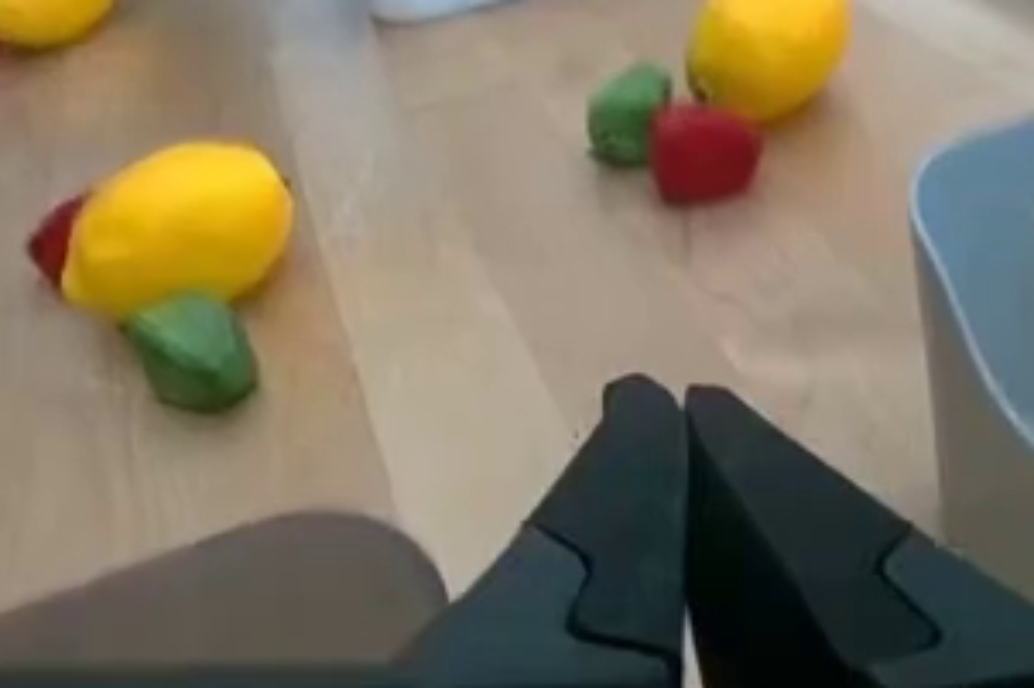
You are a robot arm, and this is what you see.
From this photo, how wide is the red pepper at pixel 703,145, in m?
0.033
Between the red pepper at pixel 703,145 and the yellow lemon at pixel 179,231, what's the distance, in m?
0.159
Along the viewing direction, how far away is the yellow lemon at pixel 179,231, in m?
0.325
